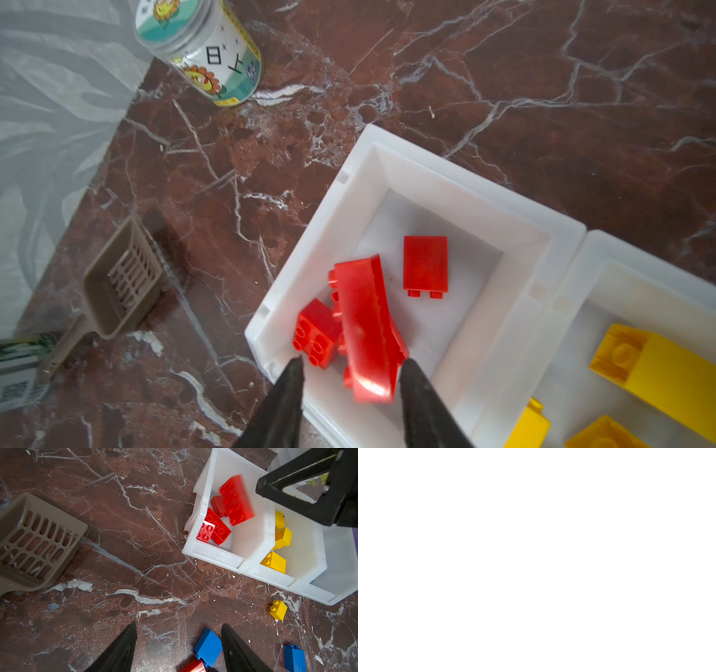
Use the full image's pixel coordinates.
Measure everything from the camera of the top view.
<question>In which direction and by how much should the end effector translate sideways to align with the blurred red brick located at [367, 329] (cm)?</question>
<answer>My estimate is 1.3 cm right.</answer>
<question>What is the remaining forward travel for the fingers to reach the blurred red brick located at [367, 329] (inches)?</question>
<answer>About 1.9 in along the axis.</answer>
